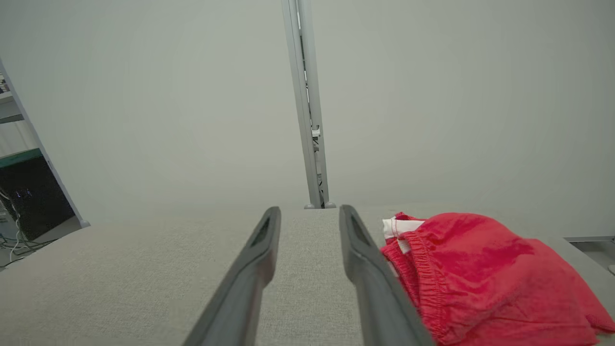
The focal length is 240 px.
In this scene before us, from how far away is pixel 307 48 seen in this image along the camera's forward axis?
643 millimetres

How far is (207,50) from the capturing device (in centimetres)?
66.4

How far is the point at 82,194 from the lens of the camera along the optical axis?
922 mm

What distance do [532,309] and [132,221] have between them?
0.744m

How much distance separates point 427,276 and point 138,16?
3.040ft

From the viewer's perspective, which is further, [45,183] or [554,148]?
[45,183]

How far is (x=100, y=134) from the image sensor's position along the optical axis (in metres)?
0.807

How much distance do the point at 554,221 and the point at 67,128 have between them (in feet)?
5.543

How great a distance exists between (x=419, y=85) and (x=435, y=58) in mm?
72

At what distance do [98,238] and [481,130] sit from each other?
3.304 ft

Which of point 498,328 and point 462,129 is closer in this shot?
point 498,328

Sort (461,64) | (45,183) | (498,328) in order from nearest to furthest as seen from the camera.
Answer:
(498,328) < (461,64) < (45,183)

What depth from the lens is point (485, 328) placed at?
197 millimetres

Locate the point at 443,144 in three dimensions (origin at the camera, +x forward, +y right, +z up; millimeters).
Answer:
(694, 399, 138)

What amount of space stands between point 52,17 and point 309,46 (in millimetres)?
795

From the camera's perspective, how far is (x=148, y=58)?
0.688 metres

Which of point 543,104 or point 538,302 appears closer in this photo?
point 538,302

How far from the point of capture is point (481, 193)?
2.416ft

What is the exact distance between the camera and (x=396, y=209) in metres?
0.482

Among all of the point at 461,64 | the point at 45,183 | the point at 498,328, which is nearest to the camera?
the point at 498,328

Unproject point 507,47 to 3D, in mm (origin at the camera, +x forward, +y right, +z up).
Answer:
(575, 504, 362)

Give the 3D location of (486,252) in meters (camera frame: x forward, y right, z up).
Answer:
(0.242, 0.186, -0.063)

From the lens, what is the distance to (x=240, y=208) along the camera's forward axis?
86.0 cm
